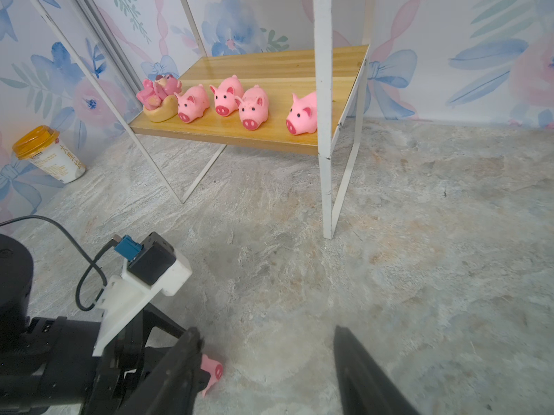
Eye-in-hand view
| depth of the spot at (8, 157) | 50.6 centimeters. |
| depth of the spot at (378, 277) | 29.7 centimeters. |
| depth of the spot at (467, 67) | 39.1 centimeters. |
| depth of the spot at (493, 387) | 22.1 centimeters. |
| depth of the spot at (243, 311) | 30.2 centimeters. |
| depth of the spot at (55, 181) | 59.4 centimeters. |
